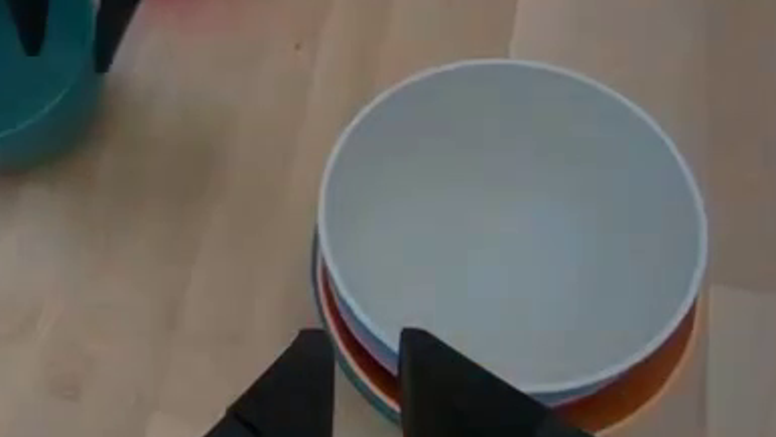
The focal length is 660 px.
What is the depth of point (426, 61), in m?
0.450
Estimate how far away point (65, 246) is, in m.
0.419
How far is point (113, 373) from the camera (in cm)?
38.7
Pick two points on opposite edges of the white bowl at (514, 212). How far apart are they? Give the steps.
Actual size ≈ 14.3 cm
Edges: (329, 163), (701, 279)
Size in the image = sqrt((701 - 329)^2 + (279 - 163)^2) = 390 px
